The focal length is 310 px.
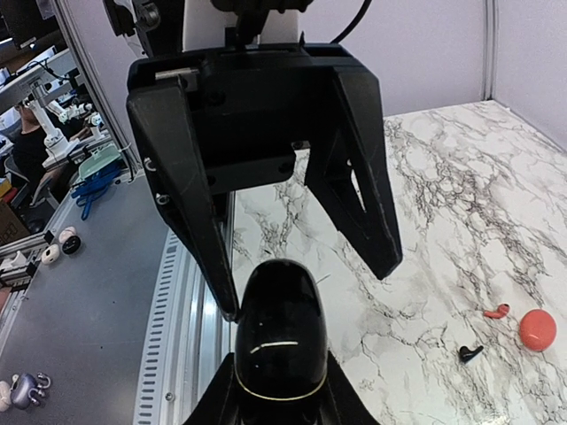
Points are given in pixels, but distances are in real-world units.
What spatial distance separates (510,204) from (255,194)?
447mm

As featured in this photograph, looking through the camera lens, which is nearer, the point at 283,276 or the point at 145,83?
the point at 283,276

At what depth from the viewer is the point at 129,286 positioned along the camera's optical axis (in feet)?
1.490

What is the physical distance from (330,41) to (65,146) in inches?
44.64

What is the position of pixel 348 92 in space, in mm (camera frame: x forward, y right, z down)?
(109, 28, -45)

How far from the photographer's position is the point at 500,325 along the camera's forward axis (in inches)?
10.48

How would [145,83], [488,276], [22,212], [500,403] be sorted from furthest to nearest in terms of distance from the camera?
[22,212] > [488,276] > [500,403] > [145,83]

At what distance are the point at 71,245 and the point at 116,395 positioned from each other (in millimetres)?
379

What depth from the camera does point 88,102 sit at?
100.4 centimetres

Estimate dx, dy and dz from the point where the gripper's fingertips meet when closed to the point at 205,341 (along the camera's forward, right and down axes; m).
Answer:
(0.261, -0.090, 0.113)

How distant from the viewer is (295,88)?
11.8 cm

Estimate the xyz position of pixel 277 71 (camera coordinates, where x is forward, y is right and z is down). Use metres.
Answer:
(0.110, 0.001, -0.054)

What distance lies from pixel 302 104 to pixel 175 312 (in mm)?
364

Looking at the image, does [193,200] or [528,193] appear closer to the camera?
[193,200]

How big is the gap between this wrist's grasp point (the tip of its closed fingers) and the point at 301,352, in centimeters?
3.3

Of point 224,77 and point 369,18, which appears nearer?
point 224,77

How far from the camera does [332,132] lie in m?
0.127

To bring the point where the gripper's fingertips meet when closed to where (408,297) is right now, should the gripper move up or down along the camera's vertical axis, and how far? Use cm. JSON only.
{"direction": "down", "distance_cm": 5.3}

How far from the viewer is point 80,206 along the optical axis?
71.4 centimetres

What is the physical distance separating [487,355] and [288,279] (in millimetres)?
309

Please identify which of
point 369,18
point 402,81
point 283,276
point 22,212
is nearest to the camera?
point 283,276

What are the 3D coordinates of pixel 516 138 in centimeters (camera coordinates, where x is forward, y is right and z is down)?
(50.8, 52.1, -15.7)

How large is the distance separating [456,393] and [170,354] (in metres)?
0.338

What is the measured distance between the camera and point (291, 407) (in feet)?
0.212

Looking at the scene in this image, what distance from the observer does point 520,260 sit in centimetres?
31.5

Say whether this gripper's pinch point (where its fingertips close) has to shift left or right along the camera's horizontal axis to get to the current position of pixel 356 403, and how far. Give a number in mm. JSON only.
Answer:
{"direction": "right", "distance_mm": 18}

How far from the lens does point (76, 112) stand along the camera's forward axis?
3.289ft
